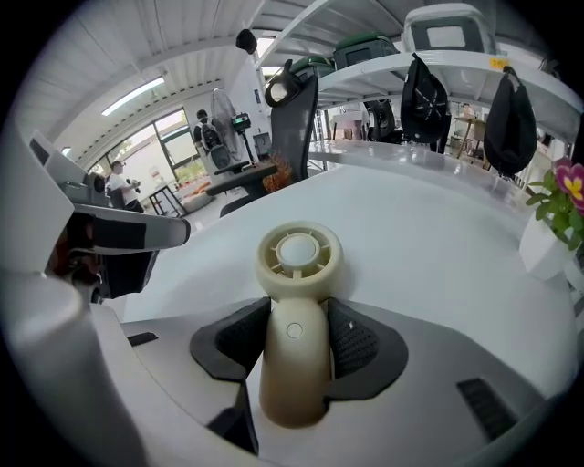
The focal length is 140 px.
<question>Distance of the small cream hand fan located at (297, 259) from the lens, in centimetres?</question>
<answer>9.8 cm.</answer>
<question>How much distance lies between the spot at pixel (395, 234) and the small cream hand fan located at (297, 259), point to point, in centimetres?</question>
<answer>14.2 cm.</answer>
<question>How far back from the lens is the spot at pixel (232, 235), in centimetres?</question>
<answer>21.8 cm.</answer>
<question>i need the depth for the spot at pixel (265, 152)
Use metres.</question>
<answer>3.628 m.</answer>
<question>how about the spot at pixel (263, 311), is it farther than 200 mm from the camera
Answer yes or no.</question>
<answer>No.</answer>
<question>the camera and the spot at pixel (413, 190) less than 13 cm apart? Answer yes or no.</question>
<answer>No.</answer>
